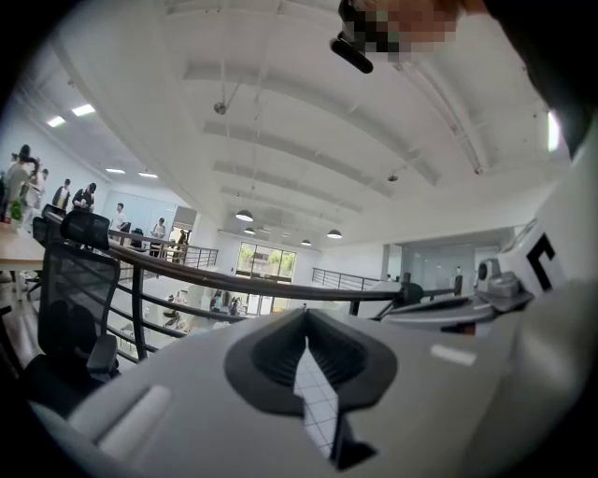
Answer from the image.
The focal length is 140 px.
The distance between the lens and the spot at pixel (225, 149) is 308 centimeters.
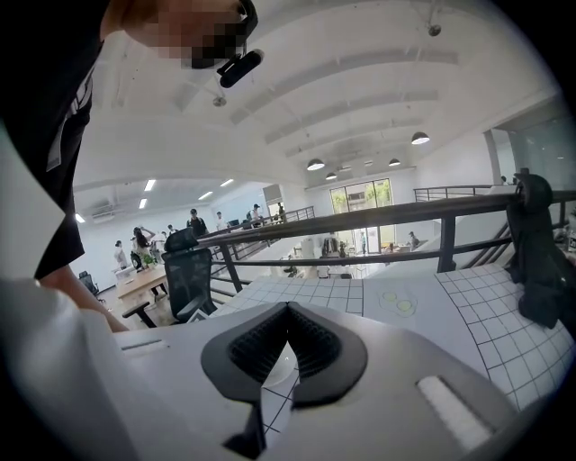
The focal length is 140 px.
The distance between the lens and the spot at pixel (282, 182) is 478 centimeters.
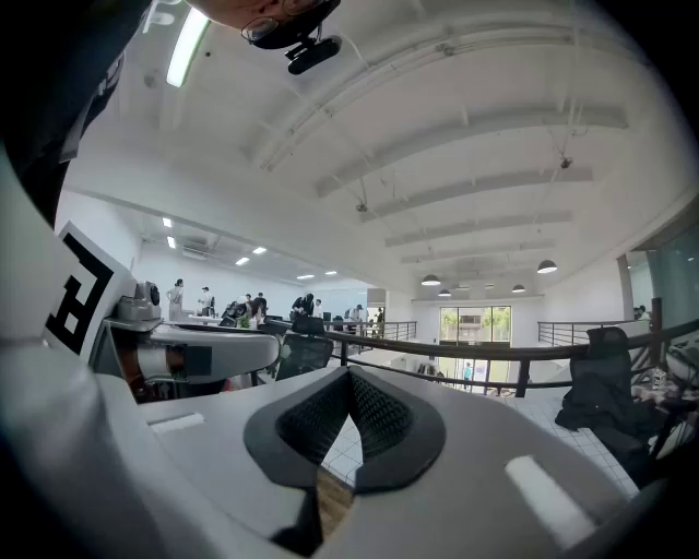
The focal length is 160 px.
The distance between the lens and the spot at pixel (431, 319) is 617 centimeters.
